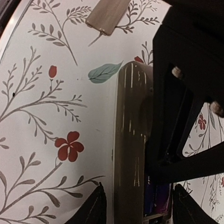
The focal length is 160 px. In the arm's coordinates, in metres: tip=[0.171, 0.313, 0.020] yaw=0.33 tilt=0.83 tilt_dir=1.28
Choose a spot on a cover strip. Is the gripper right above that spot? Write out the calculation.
Cover strip: pixel (108, 13)
Going straight down, the gripper lands at: (138, 191)
Error right in the picture ≈ -0.019 m
Error up in the picture ≈ 0.139 m
Picture right, in the arm's axes = (cos(yaw), sin(yaw)) = (cos(0.33), sin(0.33)) = (0.946, 0.324)
Picture up, in the arm's axes = (-sin(yaw), cos(yaw)) = (-0.324, 0.946)
Move = error right × picture right + error up × picture up = -0.019 × (0.946, 0.324) + 0.139 × (-0.324, 0.946) = (-0.063, 0.125) m
Goal = tip + move = (0.171, 0.313) + (-0.063, 0.125) = (0.108, 0.438) m
Distance to move = √((-0.063)² + 0.125²) = 0.140 m
Lined up (within 0.02 m)? 0.140 ≥ 0.02, so no
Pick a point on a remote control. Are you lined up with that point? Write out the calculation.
Remote control: pixel (132, 130)
Going straight down, the gripper lands at: (138, 191)
Error right in the picture ≈ -0.007 m
Error up in the picture ≈ 0.039 m
Picture right, in the arm's axes = (cos(yaw), sin(yaw)) = (cos(0.33), sin(0.33)) = (0.946, 0.324)
Picture up, in the arm's axes = (-sin(yaw), cos(yaw)) = (-0.324, 0.946)
Move = error right × picture right + error up × picture up = -0.007 × (0.946, 0.324) + 0.039 × (-0.324, 0.946) = (-0.019, 0.035) m
Goal = tip + move = (0.171, 0.313) + (-0.019, 0.035) = (0.152, 0.348) m
Distance to move = √((-0.019)² + 0.035²) = 0.040 m
Lined up (within 0.02 m)? 0.040 ≥ 0.02, so no
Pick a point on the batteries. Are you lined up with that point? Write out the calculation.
Batteries: pixel (156, 198)
Going straight down, the gripper lands at: (138, 191)
Error right in the picture ≈ 0.008 m
Error up in the picture ≈ -0.004 m
Picture right, in the arm's axes = (cos(yaw), sin(yaw)) = (cos(0.33), sin(0.33)) = (0.946, 0.324)
Picture up, in the arm's axes = (-sin(yaw), cos(yaw)) = (-0.324, 0.946)
Move = error right × picture right + error up × picture up = 0.008 × (0.946, 0.324) + (-0.004) × (-0.324, 0.946) = (0.009, -0.001) m
Goal = tip + move = (0.171, 0.313) + (0.009, -0.001) = (0.180, 0.312) m
Distance to move = √(0.009² + (-0.001)²) = 0.009 m
Lined up (within 0.02 m)? 0.009 < 0.02, so yes
